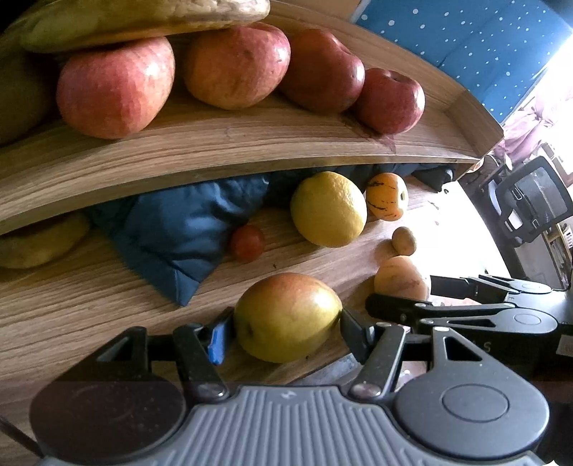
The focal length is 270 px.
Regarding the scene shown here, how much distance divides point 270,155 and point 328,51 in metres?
0.087

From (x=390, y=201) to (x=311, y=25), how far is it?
171 millimetres

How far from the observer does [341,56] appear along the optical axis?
5.70 inches

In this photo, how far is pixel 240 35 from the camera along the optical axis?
4.12 inches

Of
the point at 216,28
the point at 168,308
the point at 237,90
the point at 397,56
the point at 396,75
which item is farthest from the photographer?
the point at 397,56

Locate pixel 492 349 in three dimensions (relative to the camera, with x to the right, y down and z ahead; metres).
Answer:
(0.099, 0.049, 0.094)

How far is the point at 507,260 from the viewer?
134.8cm

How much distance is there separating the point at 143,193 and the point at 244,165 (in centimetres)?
5.7

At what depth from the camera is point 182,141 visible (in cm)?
12.7

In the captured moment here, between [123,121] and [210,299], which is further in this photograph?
[210,299]

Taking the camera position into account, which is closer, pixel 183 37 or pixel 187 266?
pixel 183 37

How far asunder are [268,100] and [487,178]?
1.868m

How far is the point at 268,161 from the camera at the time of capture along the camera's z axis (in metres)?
0.147

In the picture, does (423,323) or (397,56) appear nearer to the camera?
(423,323)

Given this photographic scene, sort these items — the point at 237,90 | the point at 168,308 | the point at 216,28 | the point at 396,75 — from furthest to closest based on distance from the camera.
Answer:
the point at 396,75 > the point at 168,308 > the point at 237,90 > the point at 216,28

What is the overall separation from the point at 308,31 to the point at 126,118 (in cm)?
14.0

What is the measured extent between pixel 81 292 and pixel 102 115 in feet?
0.358

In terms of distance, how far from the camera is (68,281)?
0.127 meters

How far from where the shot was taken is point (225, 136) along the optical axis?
0.459 ft

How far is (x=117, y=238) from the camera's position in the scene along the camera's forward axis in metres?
0.135

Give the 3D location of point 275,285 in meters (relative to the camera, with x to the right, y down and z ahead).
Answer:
(-0.007, 0.018, 0.131)

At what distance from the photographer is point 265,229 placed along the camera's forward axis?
202 mm

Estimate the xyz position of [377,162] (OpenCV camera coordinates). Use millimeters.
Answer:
(74, -73, 206)
